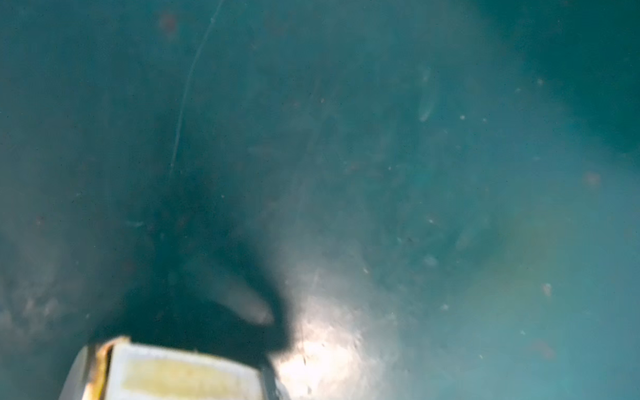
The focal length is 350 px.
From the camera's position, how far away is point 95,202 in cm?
8.2

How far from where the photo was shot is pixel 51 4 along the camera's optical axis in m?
0.072

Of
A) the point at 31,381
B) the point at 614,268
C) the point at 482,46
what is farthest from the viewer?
the point at 614,268

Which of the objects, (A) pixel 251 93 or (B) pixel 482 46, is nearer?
(A) pixel 251 93

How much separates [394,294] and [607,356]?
0.106 meters

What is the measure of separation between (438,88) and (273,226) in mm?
62

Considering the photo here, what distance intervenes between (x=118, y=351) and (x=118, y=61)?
65 millimetres

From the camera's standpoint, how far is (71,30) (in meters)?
0.074

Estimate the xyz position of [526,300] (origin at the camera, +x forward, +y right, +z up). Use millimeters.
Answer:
(143, 73, -35)

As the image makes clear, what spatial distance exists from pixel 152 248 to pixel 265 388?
48mm

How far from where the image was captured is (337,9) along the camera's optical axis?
97mm

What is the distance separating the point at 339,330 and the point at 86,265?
0.078 m

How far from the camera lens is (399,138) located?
0.366 feet

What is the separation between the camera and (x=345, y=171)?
10.7cm

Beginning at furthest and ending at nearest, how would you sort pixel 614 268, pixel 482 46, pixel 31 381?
pixel 614 268, pixel 482 46, pixel 31 381

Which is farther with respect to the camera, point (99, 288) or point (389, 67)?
point (389, 67)

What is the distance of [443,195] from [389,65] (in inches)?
1.66

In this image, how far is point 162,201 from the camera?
88 mm

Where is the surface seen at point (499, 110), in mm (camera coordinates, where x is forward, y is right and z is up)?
(123, 54, 26)

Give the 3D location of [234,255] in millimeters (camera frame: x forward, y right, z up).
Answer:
(99, -25, -15)

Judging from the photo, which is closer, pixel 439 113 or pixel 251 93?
pixel 251 93

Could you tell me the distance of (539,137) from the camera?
131 mm

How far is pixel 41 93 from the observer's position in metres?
0.073
